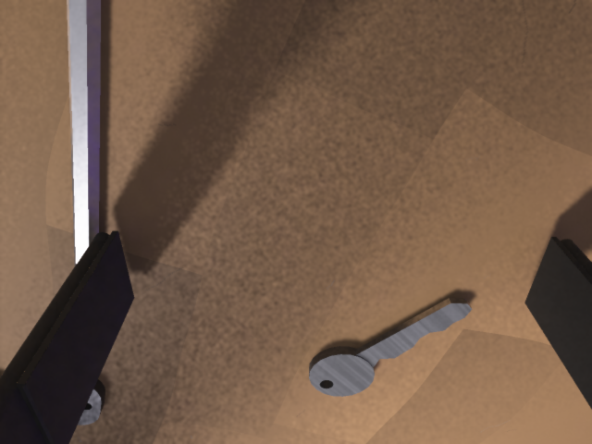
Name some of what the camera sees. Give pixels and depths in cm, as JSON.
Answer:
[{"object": "key", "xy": [359, 363], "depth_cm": 12.4}]

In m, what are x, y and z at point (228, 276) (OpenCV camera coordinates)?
(-0.017, 0.014, 0.110)

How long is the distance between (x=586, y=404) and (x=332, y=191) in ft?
0.371

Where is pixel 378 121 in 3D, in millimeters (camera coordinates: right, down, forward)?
(17, -20, 88)

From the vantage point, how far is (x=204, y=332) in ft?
0.399

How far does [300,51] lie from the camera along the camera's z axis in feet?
0.265

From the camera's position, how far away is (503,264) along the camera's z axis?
4.24 inches

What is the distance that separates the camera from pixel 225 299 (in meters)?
0.115

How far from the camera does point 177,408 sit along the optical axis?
0.141 meters

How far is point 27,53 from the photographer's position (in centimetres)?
8.1

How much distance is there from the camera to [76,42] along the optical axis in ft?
0.248

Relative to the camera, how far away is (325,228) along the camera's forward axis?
10.2 centimetres
